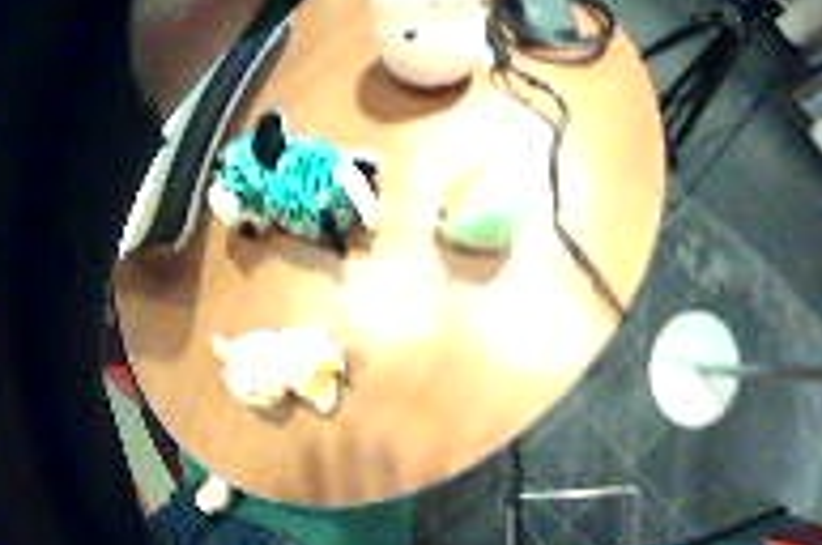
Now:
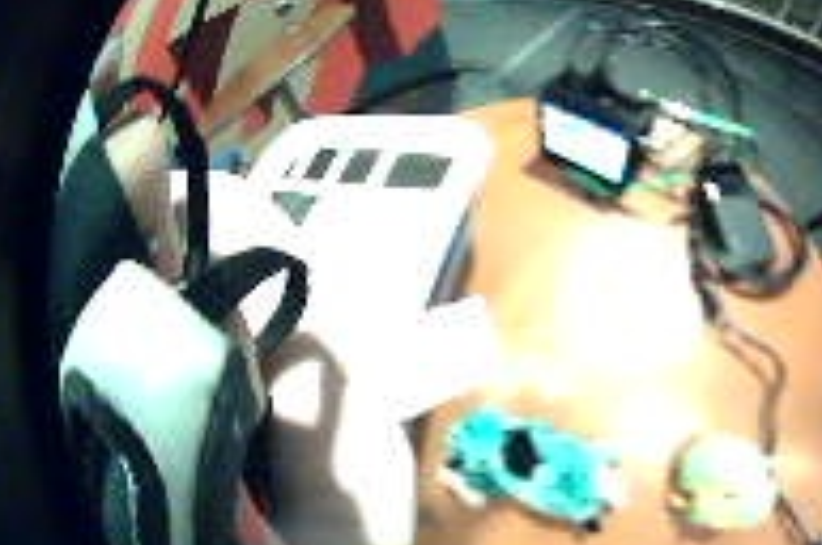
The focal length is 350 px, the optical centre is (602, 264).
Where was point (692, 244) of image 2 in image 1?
[492, 17]
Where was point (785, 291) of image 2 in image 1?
[586, 61]
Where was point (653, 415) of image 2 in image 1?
[428, 144]
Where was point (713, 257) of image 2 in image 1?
[511, 25]
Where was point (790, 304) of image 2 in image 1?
[590, 72]
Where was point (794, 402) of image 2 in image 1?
[589, 153]
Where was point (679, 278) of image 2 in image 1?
[474, 41]
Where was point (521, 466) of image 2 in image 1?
[269, 154]
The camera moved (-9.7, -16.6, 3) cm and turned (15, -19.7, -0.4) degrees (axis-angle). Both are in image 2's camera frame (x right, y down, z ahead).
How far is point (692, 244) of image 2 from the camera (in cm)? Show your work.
Same point in image 1: (492, 17)
Lens distortion: too large to triangulate
Depth: about 37.5 cm
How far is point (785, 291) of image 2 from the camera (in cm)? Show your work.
Same point in image 1: (586, 61)
Lens distortion: too large to triangulate
Depth: about 36.7 cm
